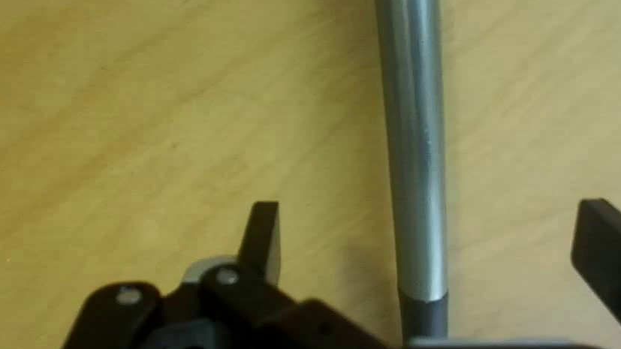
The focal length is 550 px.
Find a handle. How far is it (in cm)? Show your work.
Pixel: (416, 102)
Opposite edges: (385, 110), (442, 107)
Size in the image = √((442 - 385)² + (110 - 107)²) = 57 px
True size ≈ 1.9 cm
Depth = focal length · true size / size in the image = 550 · 1.9 / 57 = 18.3 cm
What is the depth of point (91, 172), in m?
0.208
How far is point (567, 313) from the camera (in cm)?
24.7
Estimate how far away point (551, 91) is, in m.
0.215
